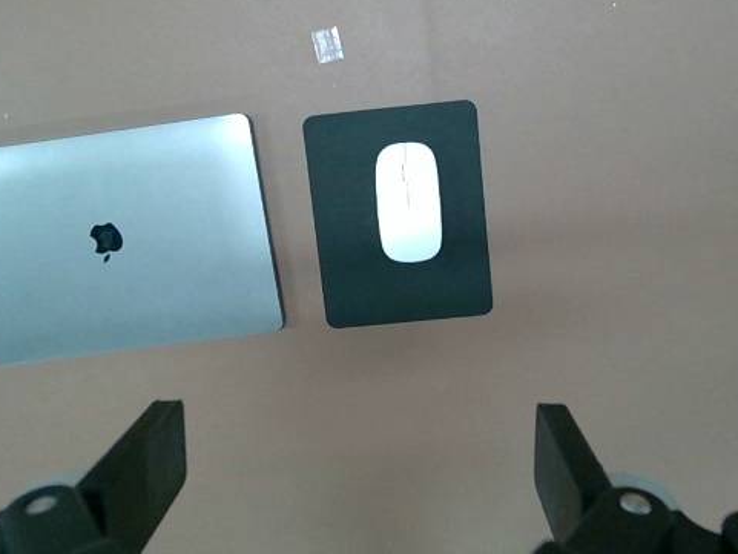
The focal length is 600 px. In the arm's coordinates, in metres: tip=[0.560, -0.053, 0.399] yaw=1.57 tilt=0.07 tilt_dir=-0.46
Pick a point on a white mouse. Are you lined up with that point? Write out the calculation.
White mouse: pixel (405, 174)
Spot straight below the gripper: (401, 193)
Gap right in the picture ≈ 0.004 m
Gap up in the picture ≈ 0.019 m
Picture right, in the arm's axes = (cos(yaw), sin(yaw)) = (cos(1.57), sin(1.57)) = (0.001, 1.000)
Picture up, in the arm's axes = (-sin(yaw), cos(yaw)) = (-1.000, 0.001)
Move = gap right × picture right + gap up × picture up = 0.004 × (0.001, 1.000) + 0.019 × (-1.000, 0.001) = (-0.019, 0.004) m
Goal = tip + move = (0.560, -0.053) + (-0.019, 0.004) = (0.541, -0.049) m
Distance to move = √((-0.019)² + 0.004²) = 0.019 m
Lined up (within 0.02 m)? 0.019 < 0.02, so yes
